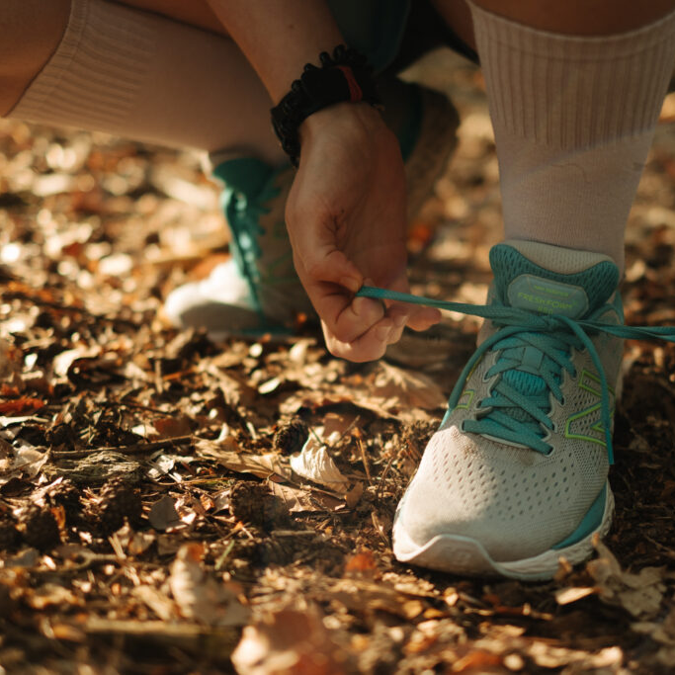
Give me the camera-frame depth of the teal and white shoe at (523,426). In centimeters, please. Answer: 48.1
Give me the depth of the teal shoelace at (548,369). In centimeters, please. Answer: 49.8
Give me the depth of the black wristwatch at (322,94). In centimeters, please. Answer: 50.7
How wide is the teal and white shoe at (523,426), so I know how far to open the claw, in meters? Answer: 0.083
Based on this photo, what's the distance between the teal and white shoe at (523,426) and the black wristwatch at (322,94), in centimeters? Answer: 20.1
